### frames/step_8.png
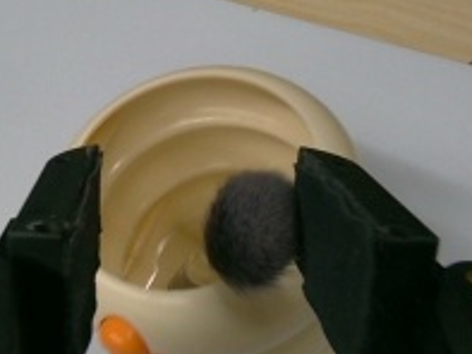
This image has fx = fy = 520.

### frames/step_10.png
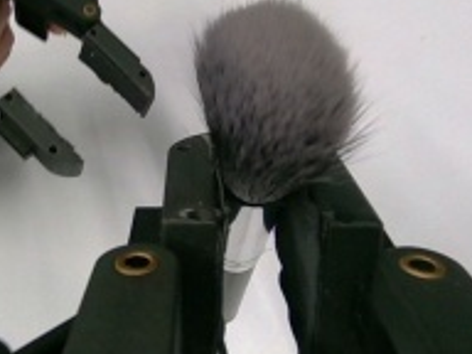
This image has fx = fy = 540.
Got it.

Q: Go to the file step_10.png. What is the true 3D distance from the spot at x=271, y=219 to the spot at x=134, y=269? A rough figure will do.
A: 3 centimetres
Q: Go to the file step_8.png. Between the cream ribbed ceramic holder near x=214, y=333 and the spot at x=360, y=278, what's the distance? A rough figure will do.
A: 7 centimetres
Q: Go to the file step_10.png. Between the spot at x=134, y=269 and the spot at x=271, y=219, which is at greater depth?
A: the spot at x=271, y=219
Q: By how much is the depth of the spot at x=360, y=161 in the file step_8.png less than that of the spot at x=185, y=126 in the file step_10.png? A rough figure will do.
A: 6 centimetres
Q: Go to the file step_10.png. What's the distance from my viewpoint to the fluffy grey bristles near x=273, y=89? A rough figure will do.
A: 8 centimetres
